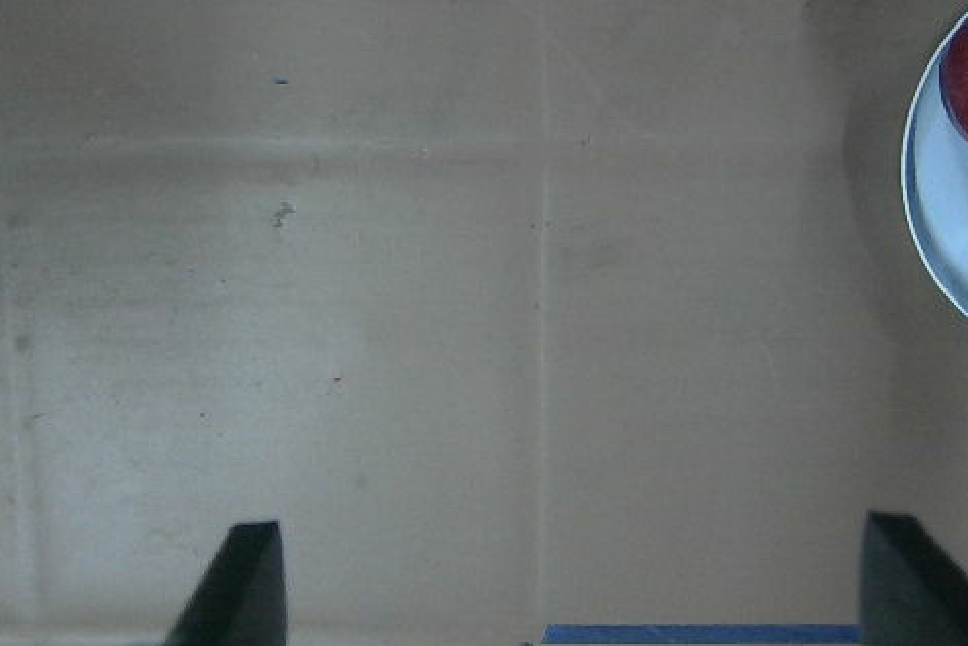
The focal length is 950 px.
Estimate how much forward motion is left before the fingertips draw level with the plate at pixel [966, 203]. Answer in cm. 27.4 cm
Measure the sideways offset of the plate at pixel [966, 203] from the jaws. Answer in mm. 198 mm right
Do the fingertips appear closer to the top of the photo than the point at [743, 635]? yes
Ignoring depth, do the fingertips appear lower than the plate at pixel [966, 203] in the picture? yes
